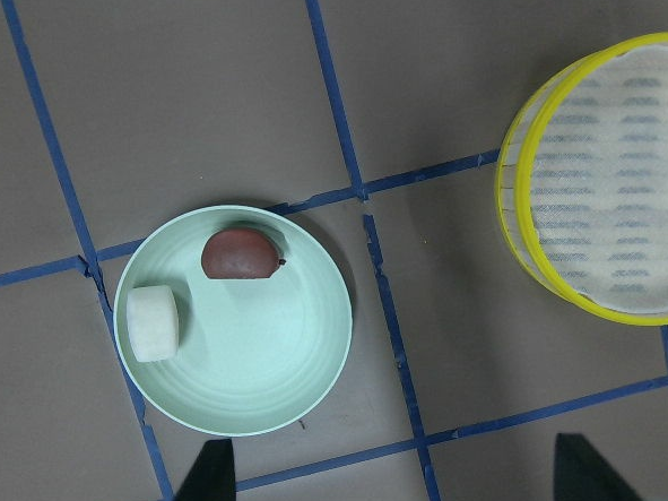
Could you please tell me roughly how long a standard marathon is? About 42 kilometres
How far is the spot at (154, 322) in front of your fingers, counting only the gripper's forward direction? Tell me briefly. Around 26.7 cm to go.
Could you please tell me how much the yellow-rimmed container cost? I can't tell what the container cost from a photo.
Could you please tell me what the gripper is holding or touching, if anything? Nothing
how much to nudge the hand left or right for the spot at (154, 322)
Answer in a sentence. My estimate is 17.5 cm left.
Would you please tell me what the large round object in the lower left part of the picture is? A pale green plate
